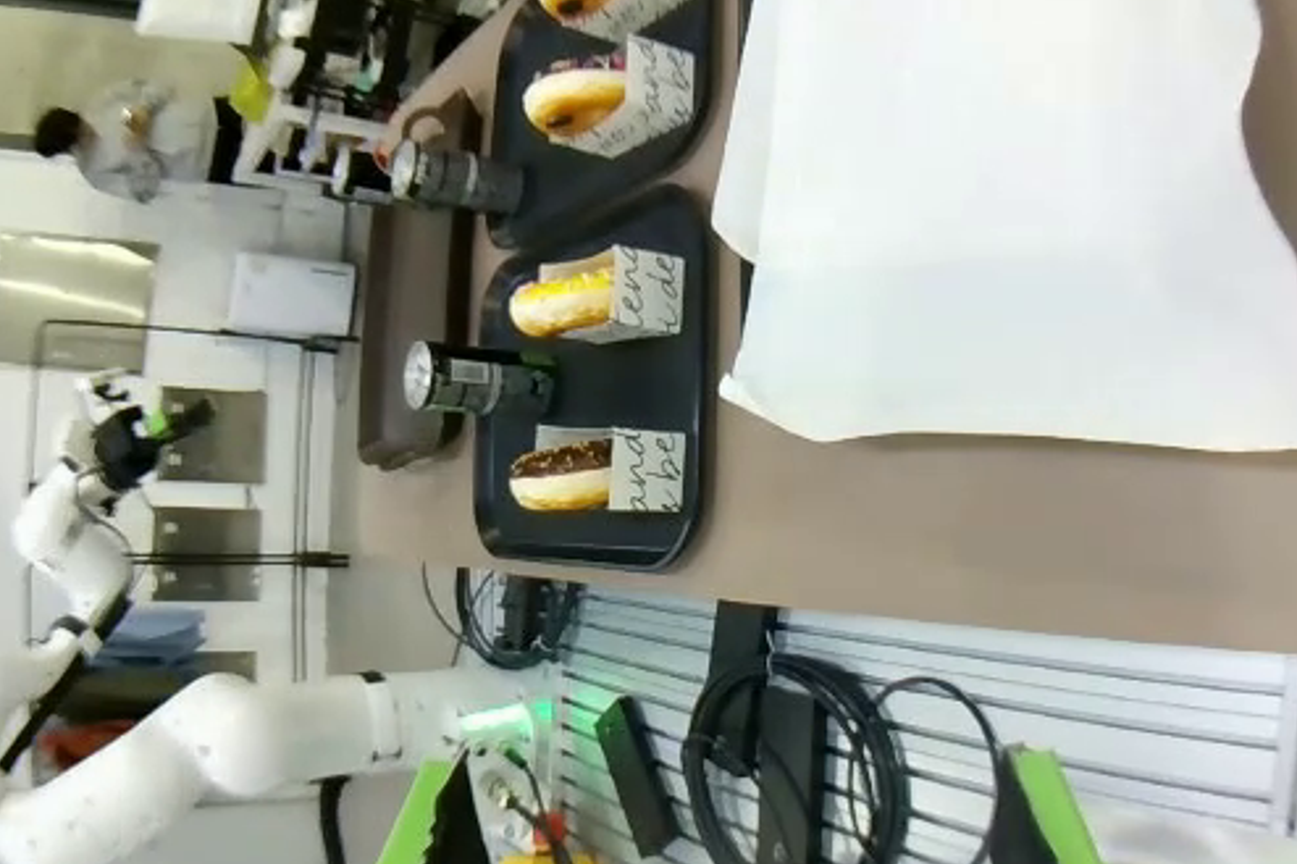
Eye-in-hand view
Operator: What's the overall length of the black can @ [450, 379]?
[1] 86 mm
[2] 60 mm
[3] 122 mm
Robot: 3
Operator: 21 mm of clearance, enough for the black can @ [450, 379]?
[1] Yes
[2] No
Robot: 2
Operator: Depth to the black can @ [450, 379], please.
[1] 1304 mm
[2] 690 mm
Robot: 2
